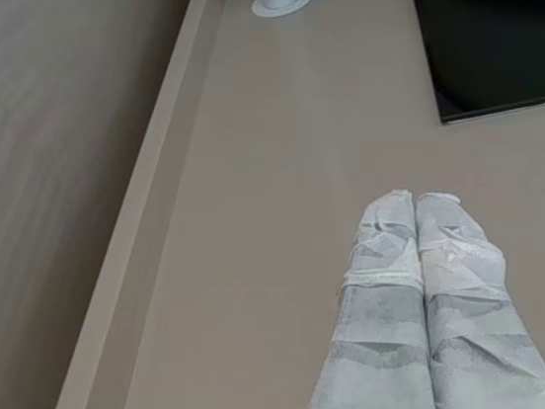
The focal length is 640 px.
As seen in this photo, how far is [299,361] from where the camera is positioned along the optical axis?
1.005 feet

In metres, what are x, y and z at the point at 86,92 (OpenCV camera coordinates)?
(-0.124, -0.075, 0.467)

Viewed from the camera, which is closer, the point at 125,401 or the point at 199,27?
the point at 125,401

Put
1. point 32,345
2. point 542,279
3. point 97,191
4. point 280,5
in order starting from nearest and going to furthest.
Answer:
point 542,279
point 32,345
point 97,191
point 280,5

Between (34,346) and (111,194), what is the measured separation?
129mm

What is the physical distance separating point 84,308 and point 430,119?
9.70 inches

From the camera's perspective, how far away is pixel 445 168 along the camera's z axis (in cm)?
37.3

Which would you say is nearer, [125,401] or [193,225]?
[125,401]

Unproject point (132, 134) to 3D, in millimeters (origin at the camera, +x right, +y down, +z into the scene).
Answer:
(-102, -51, 508)

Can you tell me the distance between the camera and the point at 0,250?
364 mm

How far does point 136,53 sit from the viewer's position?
54.4cm

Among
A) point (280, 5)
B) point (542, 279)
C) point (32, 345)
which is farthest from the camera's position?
point (280, 5)

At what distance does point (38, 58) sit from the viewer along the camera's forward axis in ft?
1.406

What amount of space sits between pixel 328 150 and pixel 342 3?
196 mm

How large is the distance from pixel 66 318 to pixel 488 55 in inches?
12.71

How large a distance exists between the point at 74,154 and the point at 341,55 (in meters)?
0.203

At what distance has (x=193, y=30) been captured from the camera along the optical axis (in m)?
0.535

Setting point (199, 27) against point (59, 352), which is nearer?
point (59, 352)

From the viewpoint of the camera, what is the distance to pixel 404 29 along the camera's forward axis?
49.8 cm

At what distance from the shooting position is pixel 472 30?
46.8cm

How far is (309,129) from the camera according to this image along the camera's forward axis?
0.435m

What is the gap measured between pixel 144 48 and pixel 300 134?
0.192 m

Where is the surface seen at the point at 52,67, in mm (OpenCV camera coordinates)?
(-137, -86, 439)
